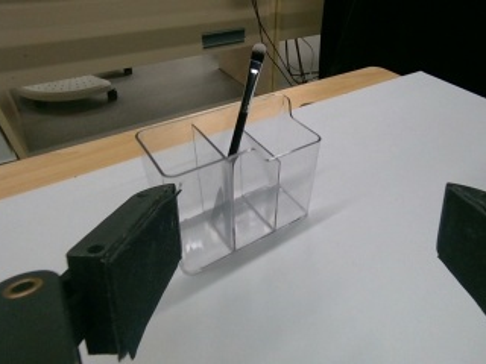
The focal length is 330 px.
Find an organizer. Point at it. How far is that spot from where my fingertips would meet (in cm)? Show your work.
Where the fingertips would meet: at (303, 204), depth ≈ 11.4 cm
Organizer: at (245, 197), depth ≈ 24.3 cm
Ahead = object depth - fingertip depth = 24.3 - 11.4 = 12.9 cm
Right of the fingertips ≈ -3.2 cm
Down from the fingertips ≈ 0.4 cm
Distance = √(ahead² + right² + down²) = √(12.9² + (-3.2)² + 0.4²) = 13.3 cm
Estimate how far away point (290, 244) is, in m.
0.288
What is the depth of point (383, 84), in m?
0.569
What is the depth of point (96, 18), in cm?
115.6
